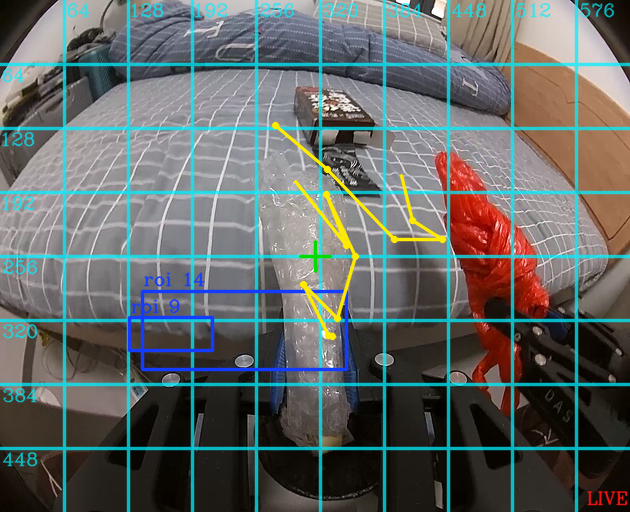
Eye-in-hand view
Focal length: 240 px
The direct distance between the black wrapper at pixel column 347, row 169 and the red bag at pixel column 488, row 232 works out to 19.5cm.
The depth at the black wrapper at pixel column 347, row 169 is 28.3cm.
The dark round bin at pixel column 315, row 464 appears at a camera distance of 38.7cm.
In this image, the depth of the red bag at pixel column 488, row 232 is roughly 13.0cm.
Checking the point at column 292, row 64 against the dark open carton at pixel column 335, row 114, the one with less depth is the dark open carton at pixel column 335, row 114.
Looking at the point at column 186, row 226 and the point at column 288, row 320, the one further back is the point at column 186, row 226.
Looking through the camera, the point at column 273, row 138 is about 31.7cm away.
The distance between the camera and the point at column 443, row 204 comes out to 26.5cm.
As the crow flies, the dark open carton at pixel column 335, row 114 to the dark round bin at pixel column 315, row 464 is 65.5cm.
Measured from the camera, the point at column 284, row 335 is 9.6cm away.
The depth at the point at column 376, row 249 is 21.5cm.
